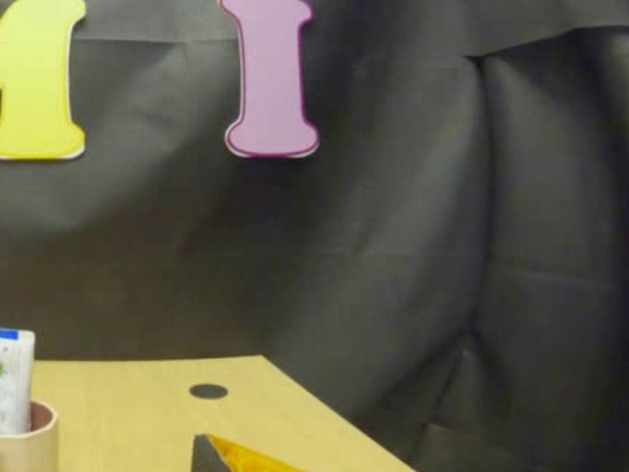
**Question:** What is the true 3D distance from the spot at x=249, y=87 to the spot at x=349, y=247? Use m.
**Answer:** I get 0.331 m.

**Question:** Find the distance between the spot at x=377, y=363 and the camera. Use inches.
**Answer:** Roughly 33.0 in.

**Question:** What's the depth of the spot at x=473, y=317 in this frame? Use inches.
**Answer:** I'd estimate 33.5 in.

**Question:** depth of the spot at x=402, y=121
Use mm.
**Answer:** Maybe 813 mm.

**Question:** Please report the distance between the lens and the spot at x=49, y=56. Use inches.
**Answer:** The camera is 23.6 in from the spot at x=49, y=56.

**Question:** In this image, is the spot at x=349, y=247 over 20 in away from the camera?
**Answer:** Yes

